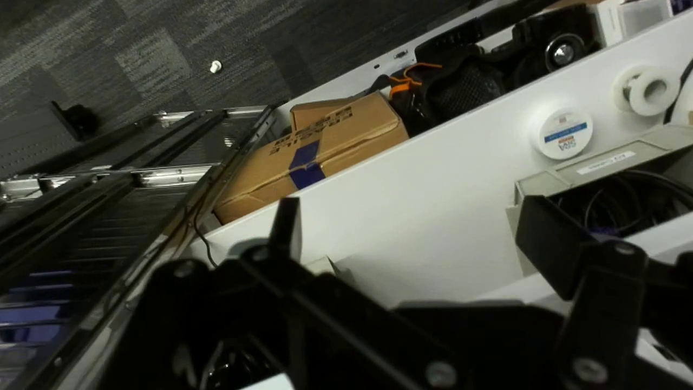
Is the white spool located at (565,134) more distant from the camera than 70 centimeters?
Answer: No.
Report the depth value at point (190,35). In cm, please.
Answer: 141.3 centimeters.
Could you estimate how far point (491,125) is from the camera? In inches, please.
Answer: 19.2 inches.
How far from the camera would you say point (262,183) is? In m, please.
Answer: 0.631 meters.
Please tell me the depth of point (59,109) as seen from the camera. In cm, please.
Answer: 130.8 centimeters.
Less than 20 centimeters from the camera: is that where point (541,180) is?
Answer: No.
